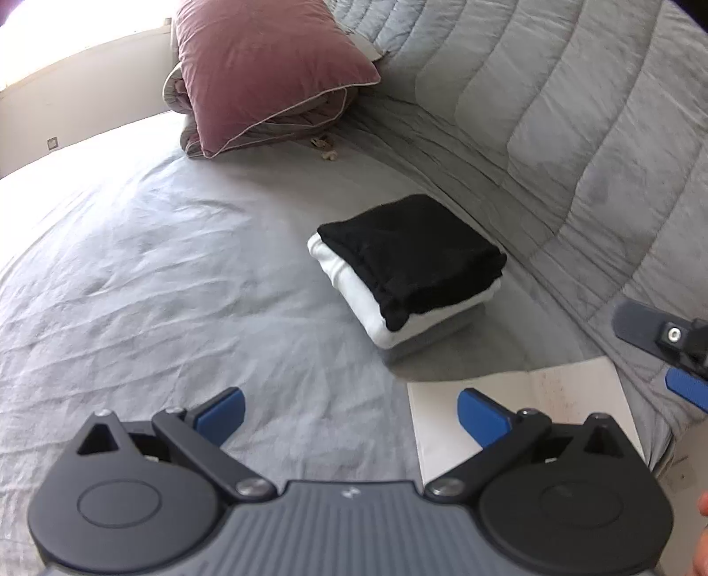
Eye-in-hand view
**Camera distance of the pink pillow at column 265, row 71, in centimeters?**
50.5 cm

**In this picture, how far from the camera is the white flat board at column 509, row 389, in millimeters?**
348 mm

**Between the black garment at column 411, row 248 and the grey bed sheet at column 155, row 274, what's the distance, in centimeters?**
36.7 cm

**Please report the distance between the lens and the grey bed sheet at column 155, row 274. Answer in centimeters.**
43.1 cm

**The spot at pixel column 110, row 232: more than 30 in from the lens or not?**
no

